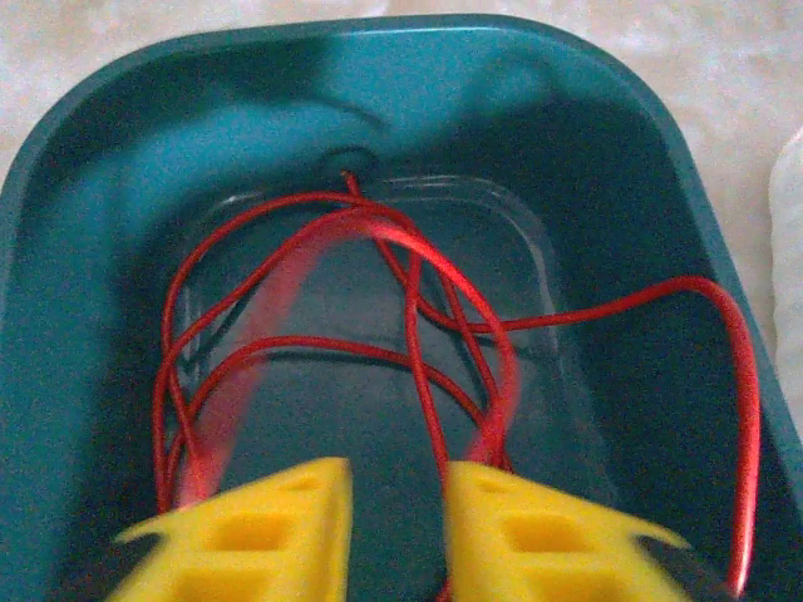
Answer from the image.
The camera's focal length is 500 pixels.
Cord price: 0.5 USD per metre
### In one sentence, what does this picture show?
A tangle of red cord lies in a teal plastic tub, with a pair of yellow gripper fingers reaching in from the bottom of the picture.

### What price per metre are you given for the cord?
0.5 USD per metre

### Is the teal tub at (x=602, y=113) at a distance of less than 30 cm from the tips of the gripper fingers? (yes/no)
Yes

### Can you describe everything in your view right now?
I'm looking down into a teal plastic tub with rounded corners, which holds a loosely looped red cord or cable. My two yellow gripper fingers are at the bottom of the view, and part of the red cord near them is blurred. The tub rests on a pale, mottled surface, and the edge of something white shows at the right.

